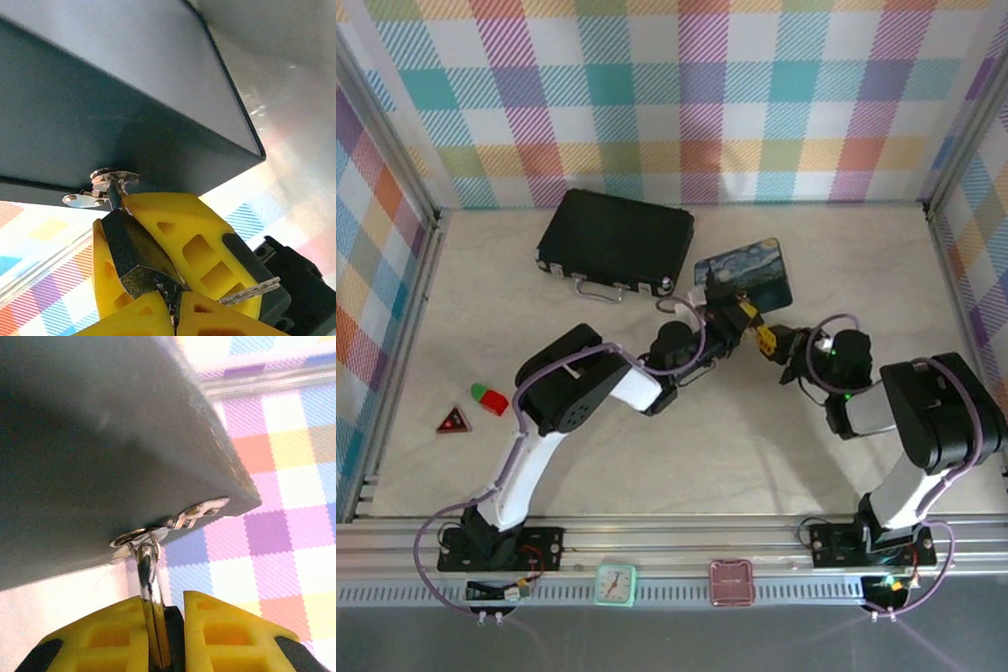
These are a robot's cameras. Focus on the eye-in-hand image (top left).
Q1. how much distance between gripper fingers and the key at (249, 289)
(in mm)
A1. about 34 millimetres

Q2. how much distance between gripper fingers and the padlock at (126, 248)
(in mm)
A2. about 23 millimetres

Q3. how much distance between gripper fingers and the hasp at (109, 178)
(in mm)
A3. about 60 millimetres

